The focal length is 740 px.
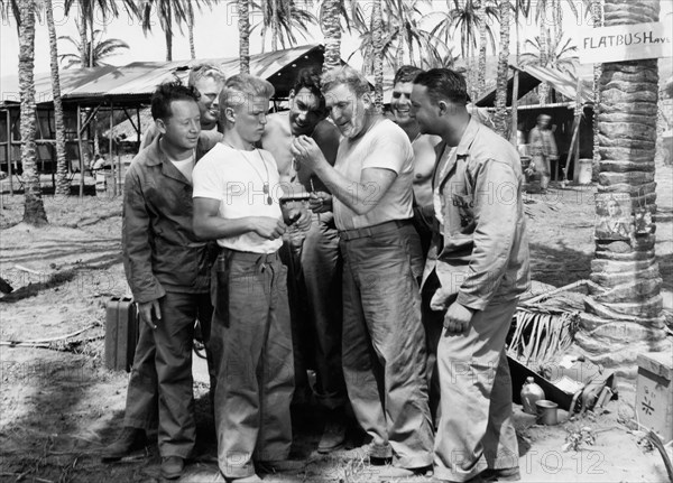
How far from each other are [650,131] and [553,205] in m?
11.0

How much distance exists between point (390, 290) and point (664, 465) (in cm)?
176

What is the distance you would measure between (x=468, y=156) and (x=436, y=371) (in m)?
1.26

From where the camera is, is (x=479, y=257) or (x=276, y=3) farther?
(x=276, y=3)

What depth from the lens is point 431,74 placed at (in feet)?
12.2

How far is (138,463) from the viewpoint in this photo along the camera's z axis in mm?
4207

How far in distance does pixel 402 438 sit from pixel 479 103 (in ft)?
68.8

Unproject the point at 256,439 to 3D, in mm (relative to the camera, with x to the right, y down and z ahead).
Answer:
(-431, 1067, 3994)

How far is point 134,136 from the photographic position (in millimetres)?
41469

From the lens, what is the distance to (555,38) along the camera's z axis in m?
53.4

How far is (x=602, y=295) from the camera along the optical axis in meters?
5.50

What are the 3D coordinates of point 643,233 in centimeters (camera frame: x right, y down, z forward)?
(224, -6, 544)

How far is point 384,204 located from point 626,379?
2563mm

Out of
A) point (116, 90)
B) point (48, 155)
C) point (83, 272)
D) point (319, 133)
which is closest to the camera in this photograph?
point (319, 133)

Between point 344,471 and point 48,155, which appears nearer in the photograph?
point 344,471

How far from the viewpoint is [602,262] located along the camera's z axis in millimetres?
5512

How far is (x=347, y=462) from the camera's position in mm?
4184

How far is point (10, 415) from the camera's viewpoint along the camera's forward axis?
16.6 feet

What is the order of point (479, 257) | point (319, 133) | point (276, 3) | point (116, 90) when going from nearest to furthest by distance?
1. point (479, 257)
2. point (319, 133)
3. point (116, 90)
4. point (276, 3)

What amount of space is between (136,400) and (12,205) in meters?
14.6

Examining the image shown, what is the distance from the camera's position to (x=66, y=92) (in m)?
21.6

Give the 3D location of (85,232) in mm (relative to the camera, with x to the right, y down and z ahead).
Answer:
(-4451, -159, 13195)

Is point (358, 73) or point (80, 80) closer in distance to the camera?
point (358, 73)
